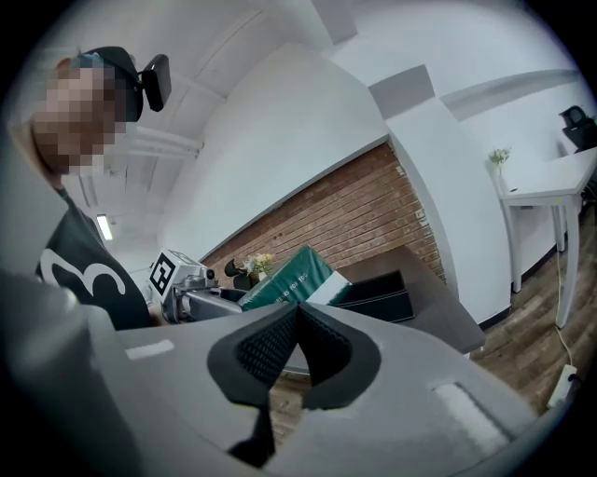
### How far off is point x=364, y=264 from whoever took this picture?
Estimated at 0.840 m.

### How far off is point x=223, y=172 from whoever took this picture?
Estimated at 1.248 m.

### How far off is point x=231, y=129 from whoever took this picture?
Estimated at 1.143 m.

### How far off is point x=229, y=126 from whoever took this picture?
Estimated at 1.153 m.

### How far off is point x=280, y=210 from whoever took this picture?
Estimated at 1.156 m.

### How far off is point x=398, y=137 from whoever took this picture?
Estimated at 0.557 m.

